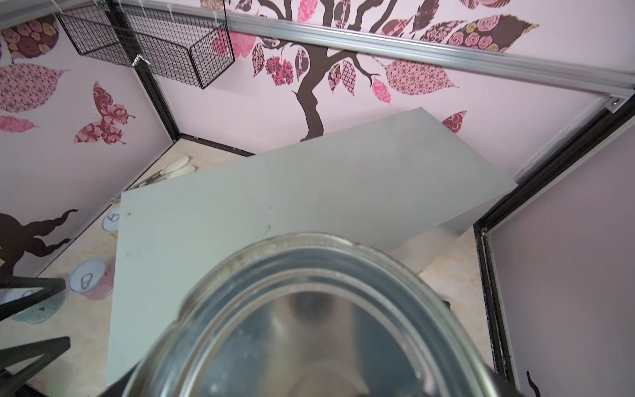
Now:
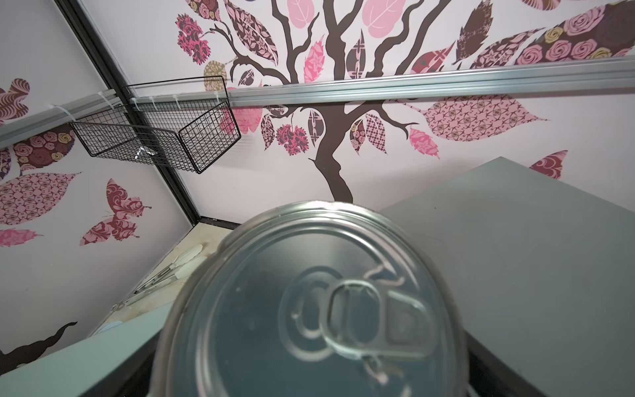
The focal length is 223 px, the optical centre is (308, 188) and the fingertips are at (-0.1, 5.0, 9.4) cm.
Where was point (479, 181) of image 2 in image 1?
[413, 128]
